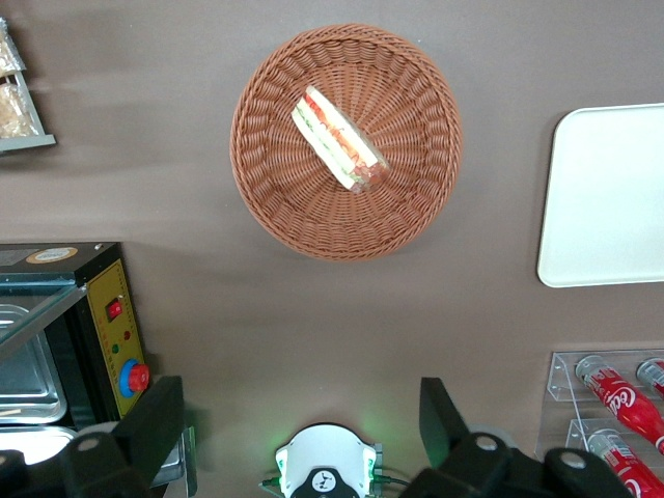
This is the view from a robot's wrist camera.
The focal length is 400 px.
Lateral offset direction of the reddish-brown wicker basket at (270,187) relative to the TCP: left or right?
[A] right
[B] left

[B]

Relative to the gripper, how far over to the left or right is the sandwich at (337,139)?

right: 1.7 cm

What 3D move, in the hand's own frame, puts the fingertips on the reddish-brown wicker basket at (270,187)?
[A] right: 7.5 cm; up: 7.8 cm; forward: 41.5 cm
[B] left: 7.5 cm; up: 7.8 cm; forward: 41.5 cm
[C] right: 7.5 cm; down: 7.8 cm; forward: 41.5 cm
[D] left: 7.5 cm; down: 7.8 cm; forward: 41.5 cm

[B]

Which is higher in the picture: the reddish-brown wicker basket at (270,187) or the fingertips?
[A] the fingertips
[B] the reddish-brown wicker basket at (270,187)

[B]

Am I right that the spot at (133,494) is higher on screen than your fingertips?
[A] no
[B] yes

[A]

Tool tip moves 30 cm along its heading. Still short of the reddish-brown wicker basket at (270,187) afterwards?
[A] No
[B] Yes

[B]

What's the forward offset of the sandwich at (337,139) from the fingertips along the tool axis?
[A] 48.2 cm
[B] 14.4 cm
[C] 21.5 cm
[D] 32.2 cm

[D]

